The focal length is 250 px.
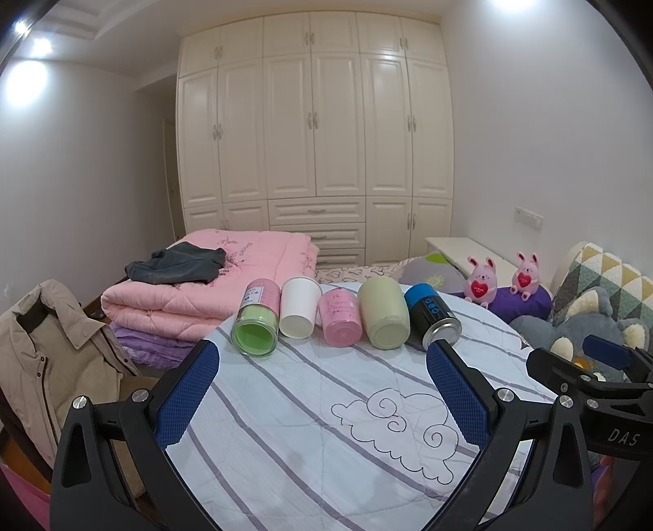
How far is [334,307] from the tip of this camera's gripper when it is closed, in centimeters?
23.3

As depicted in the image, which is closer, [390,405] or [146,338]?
[390,405]

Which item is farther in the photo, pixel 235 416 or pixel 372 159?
pixel 372 159

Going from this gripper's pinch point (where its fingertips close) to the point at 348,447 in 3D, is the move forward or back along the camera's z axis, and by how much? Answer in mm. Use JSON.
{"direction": "forward", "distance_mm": 75}

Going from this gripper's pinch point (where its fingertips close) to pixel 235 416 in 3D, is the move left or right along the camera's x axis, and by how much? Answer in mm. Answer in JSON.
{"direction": "left", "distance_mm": 98}

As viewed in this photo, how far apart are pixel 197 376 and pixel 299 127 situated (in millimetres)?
2004

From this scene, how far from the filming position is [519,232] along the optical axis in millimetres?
1123

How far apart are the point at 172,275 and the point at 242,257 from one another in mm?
365

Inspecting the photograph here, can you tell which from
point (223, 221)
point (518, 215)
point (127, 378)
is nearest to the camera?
point (127, 378)

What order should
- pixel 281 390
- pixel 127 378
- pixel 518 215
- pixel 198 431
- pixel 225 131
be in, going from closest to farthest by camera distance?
1. pixel 198 431
2. pixel 281 390
3. pixel 127 378
4. pixel 518 215
5. pixel 225 131

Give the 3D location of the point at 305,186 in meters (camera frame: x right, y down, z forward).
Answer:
(-0.123, -0.649, 1.913)

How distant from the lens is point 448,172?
1.84m

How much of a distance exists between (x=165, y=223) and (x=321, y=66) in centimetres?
290.8

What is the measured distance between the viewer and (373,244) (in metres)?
2.09

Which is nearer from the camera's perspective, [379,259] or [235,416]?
[235,416]

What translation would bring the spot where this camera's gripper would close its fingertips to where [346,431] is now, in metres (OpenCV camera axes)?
(0.027, 0.138, 0.095)

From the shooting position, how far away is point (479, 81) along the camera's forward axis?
3.761 feet

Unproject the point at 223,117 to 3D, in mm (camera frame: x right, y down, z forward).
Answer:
(-796, -1234, 1675)

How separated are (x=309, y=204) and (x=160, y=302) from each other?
141.2 cm

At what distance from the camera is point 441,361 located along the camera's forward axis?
9.2 centimetres

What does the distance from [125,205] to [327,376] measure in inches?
121.42

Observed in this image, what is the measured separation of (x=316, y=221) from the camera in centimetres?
202.0

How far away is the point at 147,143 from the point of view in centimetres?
244.9

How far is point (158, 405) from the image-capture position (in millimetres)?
59

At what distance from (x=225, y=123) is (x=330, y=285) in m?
1.86

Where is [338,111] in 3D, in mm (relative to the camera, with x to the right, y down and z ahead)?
(139, -1216, 1684)

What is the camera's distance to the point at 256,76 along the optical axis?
5.081ft
